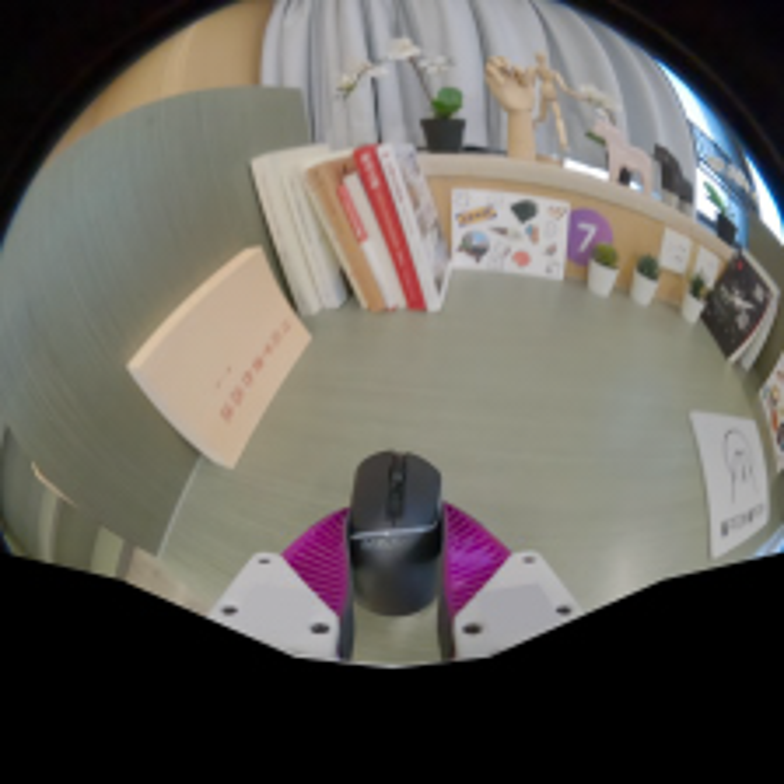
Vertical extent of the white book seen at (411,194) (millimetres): 224
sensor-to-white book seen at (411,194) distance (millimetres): 321
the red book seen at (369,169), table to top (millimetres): 221
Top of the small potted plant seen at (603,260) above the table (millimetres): 83
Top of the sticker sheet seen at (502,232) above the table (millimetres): 130
